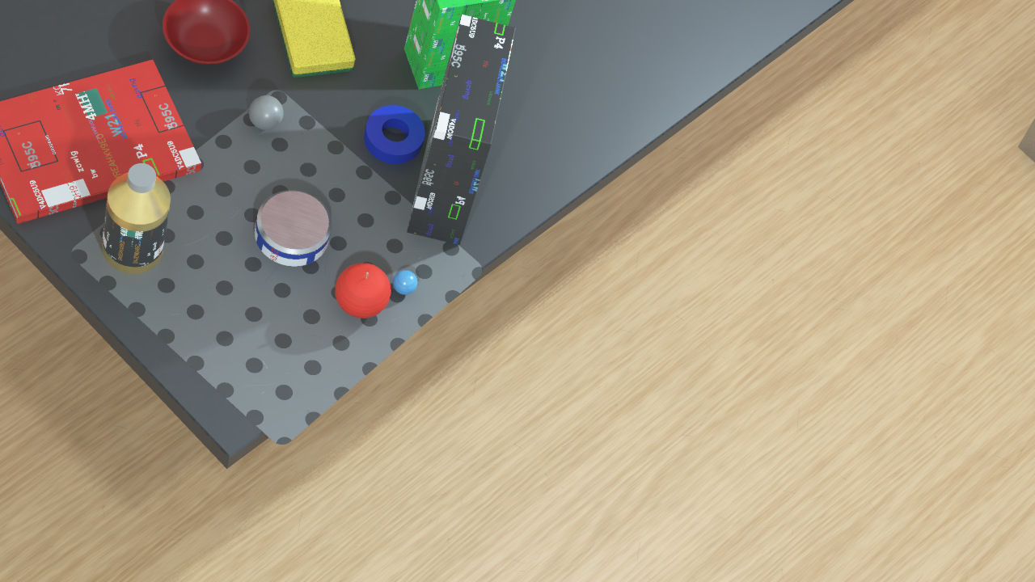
If I'm looking through this camera, how far away is the can at (293, 228) in feet? -> ~11.1ft
What's the distance to the ball at (266, 112) from the camera position in feet? -> ~11.3ft
Tell me which of the bowl at (206, 30) and the surface at (1024, 545) is more distant from the lens. -> The surface at (1024, 545)
